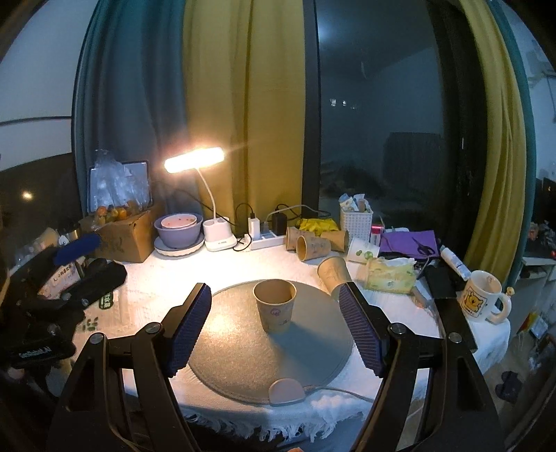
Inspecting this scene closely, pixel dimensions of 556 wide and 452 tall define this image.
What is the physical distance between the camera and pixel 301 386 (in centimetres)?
23.9

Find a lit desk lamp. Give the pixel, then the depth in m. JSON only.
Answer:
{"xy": [194, 159], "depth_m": 0.487}

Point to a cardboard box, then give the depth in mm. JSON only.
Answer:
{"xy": [121, 240], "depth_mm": 511}

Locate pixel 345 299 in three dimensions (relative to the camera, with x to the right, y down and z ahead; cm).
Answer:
(3.8, 3.9, 10.6)

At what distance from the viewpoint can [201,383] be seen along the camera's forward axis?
247 mm

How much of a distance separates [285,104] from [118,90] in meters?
0.591

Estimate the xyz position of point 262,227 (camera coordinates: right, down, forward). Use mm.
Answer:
(-42, 2, 716)

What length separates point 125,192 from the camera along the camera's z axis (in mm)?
564

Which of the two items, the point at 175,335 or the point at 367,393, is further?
the point at 367,393

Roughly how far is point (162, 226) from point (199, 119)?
344mm

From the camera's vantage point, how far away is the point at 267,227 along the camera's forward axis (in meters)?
0.716

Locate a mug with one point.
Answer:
[481,296]

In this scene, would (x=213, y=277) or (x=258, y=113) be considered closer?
(x=213, y=277)

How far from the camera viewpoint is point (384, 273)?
0.430 metres

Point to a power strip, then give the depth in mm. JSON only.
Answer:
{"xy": [267, 240], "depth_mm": 677}

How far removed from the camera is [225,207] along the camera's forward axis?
2.261 ft

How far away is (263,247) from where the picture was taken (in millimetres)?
677

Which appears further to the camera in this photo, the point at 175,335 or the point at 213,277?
the point at 213,277

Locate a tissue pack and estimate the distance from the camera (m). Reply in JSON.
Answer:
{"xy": [391, 275], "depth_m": 0.423}

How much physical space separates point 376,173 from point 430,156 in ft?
1.277

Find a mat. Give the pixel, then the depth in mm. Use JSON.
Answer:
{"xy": [243, 362], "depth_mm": 291}

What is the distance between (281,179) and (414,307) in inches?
20.88

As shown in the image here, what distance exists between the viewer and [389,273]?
0.426 meters
